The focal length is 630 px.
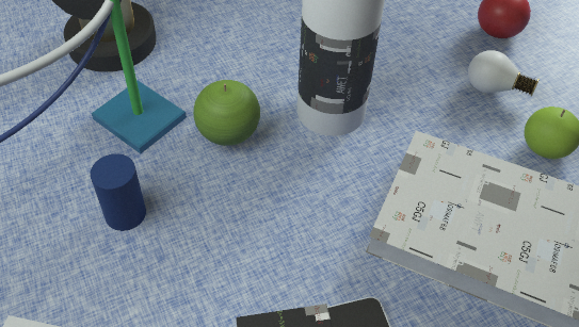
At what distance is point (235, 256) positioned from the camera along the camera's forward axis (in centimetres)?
67.6

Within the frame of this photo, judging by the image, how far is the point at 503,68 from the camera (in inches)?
31.39

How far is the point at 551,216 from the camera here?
2.230 feet

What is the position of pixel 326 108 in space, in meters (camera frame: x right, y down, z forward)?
(0.044, -0.066, 0.747)

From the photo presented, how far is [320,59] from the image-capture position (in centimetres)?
69.2

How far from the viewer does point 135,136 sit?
756 millimetres

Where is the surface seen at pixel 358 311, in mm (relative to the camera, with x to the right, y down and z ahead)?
(68, 145, 632)

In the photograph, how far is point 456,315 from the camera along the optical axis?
64.2 centimetres

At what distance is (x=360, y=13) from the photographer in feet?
2.094

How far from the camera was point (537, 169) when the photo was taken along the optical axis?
760 millimetres

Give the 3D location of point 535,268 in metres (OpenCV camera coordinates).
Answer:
(0.244, 0.104, 0.640)

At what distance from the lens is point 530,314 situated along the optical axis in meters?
0.638
